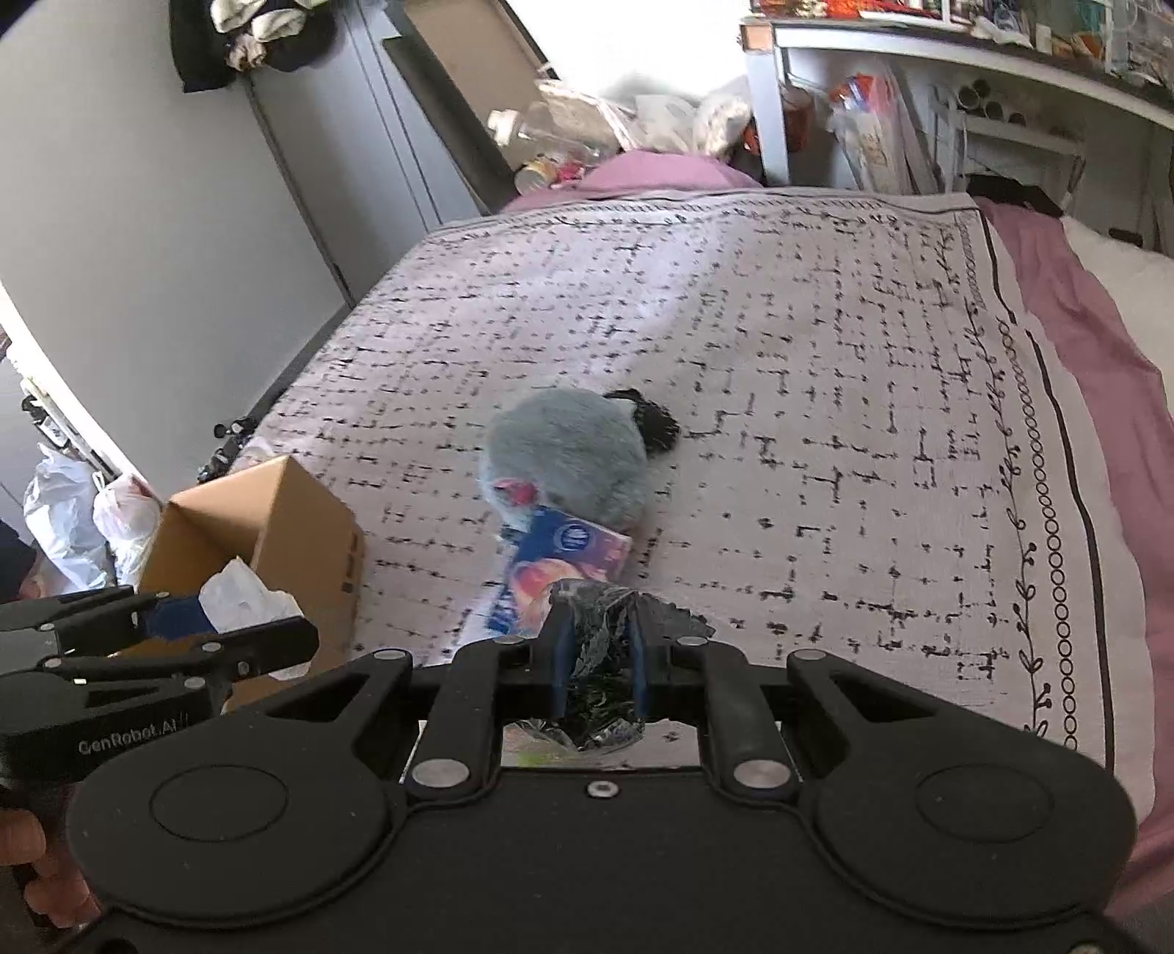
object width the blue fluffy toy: 0.094 metres
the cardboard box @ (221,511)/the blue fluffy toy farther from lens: the cardboard box
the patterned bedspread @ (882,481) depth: 0.306 metres
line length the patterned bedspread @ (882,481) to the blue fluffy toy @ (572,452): 0.189 metres
